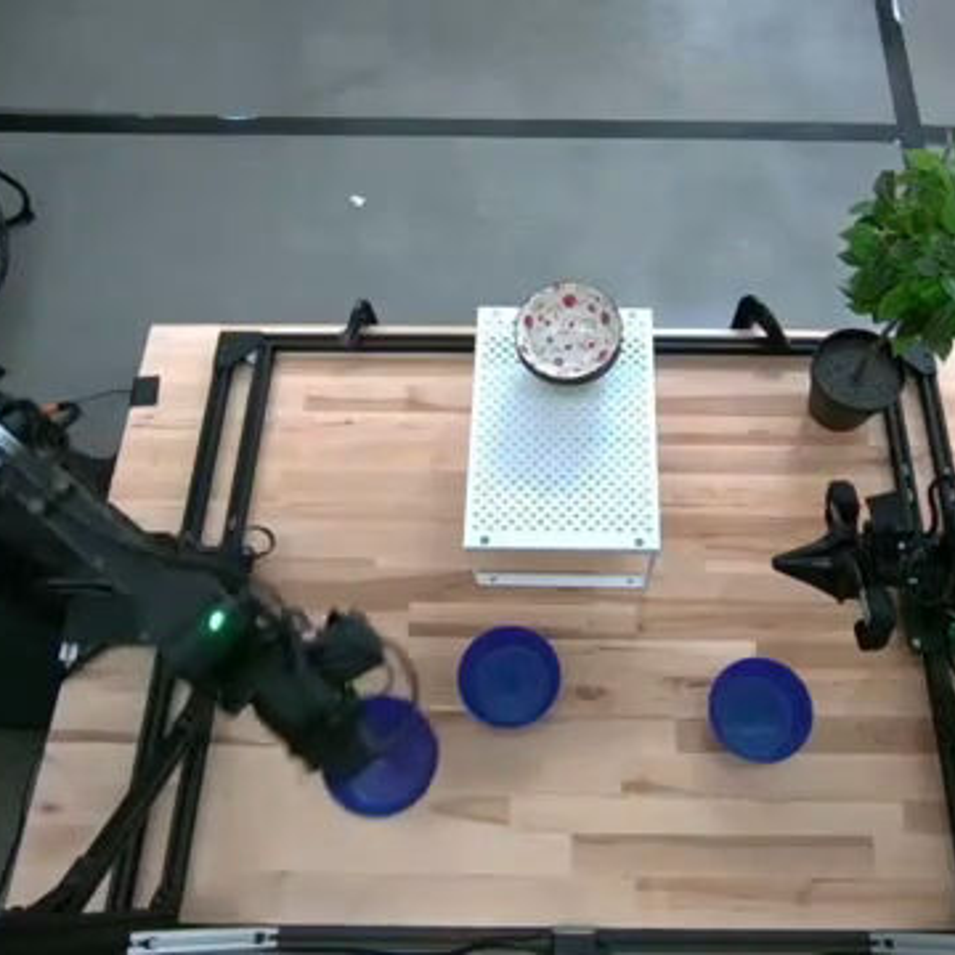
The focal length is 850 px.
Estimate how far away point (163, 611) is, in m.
0.634
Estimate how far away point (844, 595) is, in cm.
86.5
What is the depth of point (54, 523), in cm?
63.5
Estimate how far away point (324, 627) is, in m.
0.785
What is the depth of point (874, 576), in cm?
85.7
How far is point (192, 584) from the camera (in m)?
0.643
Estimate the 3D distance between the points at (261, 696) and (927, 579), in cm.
64.3
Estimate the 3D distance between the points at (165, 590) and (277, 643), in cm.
9.3
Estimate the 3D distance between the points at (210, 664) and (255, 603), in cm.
5.7
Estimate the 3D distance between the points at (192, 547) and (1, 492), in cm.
30.5
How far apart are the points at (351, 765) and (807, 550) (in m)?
0.495
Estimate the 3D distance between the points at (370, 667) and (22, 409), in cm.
36.7
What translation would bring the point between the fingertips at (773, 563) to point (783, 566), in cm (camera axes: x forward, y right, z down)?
-0.6, 1.0, 0.2
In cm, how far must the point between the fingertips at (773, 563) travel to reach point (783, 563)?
1.2
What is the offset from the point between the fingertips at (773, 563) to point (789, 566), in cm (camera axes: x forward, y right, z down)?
-0.8, 1.4, 0.2
